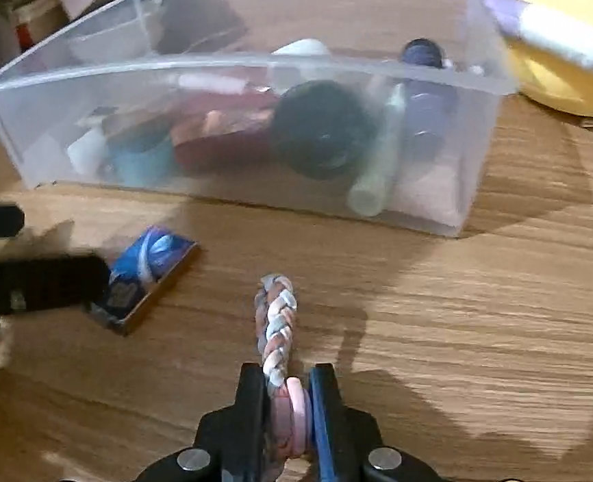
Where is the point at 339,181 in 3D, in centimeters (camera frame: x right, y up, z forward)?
(1.8, 2.4, 17.0)

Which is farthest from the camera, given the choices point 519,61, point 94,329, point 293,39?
point 293,39

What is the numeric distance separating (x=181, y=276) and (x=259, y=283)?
33mm

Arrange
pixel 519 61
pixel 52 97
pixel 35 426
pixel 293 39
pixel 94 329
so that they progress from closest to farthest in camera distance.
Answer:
1. pixel 35 426
2. pixel 94 329
3. pixel 52 97
4. pixel 519 61
5. pixel 293 39

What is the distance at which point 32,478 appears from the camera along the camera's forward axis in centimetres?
10.7

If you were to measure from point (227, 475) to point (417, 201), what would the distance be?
12.8cm

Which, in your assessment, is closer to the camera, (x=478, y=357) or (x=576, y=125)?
(x=478, y=357)

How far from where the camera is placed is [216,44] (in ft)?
0.979

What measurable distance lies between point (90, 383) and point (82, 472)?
3.5 centimetres

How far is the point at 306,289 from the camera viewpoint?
15.9cm

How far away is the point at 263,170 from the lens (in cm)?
17.7

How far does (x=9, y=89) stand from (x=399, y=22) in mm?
240

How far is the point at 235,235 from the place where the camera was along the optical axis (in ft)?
0.601

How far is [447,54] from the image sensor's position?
0.257 metres

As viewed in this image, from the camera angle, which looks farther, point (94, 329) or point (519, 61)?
point (519, 61)

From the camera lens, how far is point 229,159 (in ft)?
0.585

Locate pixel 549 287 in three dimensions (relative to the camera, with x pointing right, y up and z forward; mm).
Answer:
(103, -17, 149)

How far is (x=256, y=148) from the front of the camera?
0.556 ft

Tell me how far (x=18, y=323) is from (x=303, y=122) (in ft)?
0.489

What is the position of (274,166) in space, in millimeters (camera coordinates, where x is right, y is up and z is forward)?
(-9, 31, 173)

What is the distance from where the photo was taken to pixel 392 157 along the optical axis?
153 mm

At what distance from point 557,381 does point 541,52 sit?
0.177m

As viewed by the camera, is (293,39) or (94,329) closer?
(94,329)
